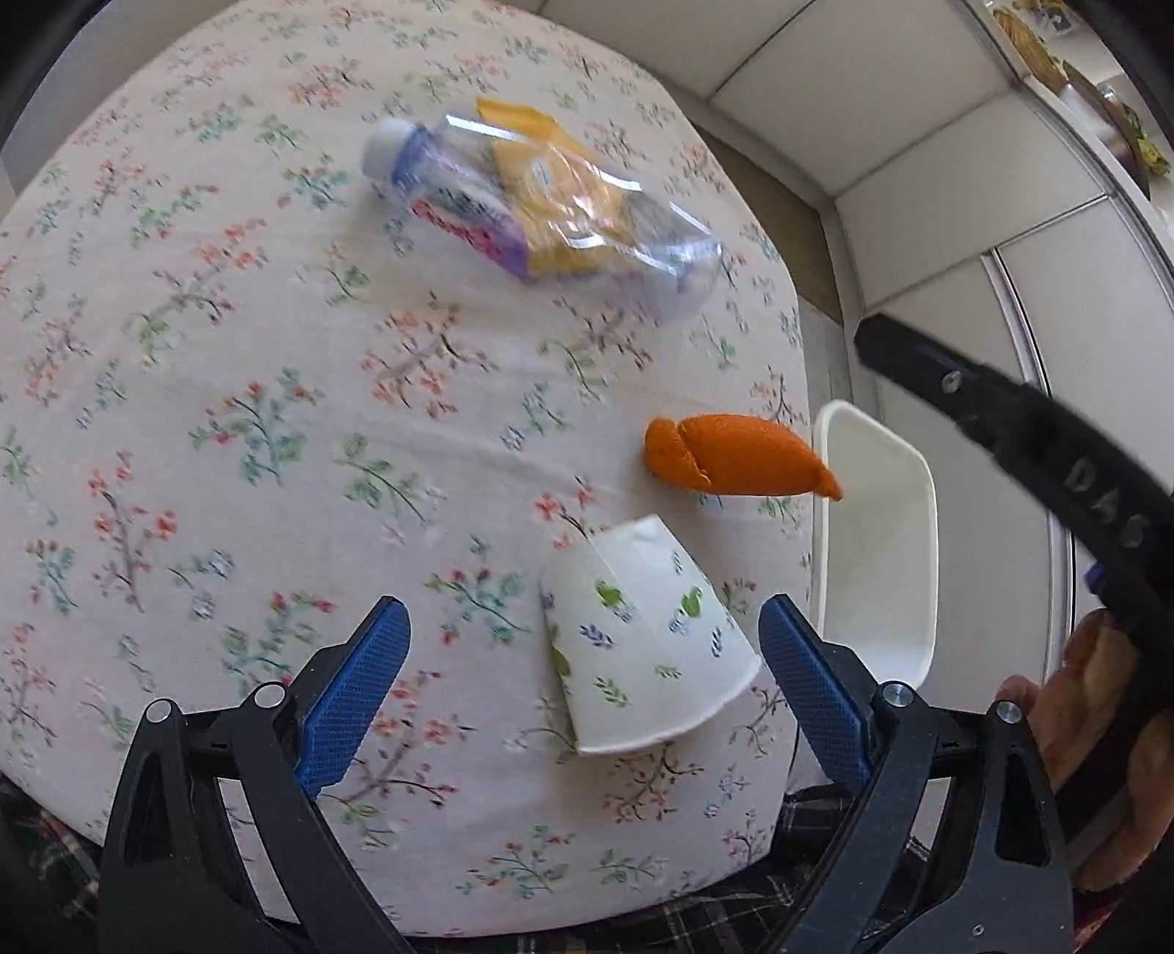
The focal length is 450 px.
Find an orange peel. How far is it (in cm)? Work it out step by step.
Pixel: (737, 464)
Edge pixels: (741, 496), (744, 415)
Size in the image = √((744 - 741)² + (496 - 415)²) = 81 px
True size ≈ 3.6 cm
Depth = focal length × true size / size in the image = 450 × 3.6 / 81 = 20.0 cm
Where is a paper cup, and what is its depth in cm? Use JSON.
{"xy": [642, 649], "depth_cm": 15.3}
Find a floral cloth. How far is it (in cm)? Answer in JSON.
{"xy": [220, 411], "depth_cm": 13.2}
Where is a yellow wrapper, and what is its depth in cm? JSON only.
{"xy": [565, 191], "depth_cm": 19.5}
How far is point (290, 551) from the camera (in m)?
0.14
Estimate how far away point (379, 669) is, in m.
0.09
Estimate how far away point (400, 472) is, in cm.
16.2
